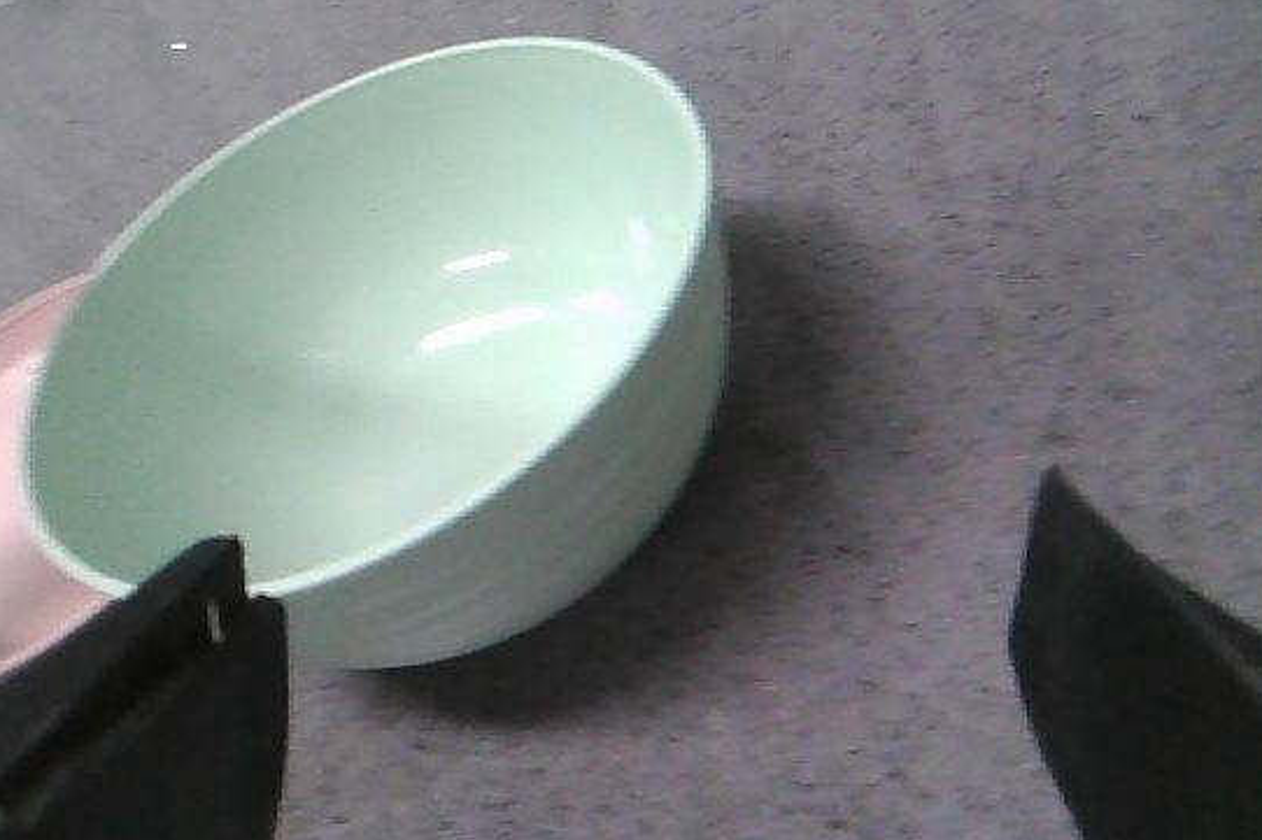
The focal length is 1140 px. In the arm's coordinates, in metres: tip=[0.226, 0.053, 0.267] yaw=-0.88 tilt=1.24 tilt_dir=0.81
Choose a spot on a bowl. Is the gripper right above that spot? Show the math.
Bowl: pixel (403, 347)
Spot straight below the gripper: below the image
Gap right in the image ≈ -0.129 m
Gap up in the image ≈ 0.218 m
Image right, in the arm's axes = (cos(yaw), sin(yaw)) = (cos(-0.88), sin(-0.88)) = (0.637, -0.771)
Image up, in the arm's axes = (-sin(yaw), cos(yaw)) = (0.771, 0.637)
Move = gap right × image right + gap up × image up = -0.129 × (0.637, -0.771) + 0.218 × (0.771, 0.637) = (0.086, 0.238) m
Target = tip + move = (0.226, 0.053) + (0.086, 0.238) = (0.312, 0.291) m
Distance to move = √(0.086² + 0.238²) = 0.253 m
Lined up (within 0.02 m)? 0.253 ≥ 0.02, so no
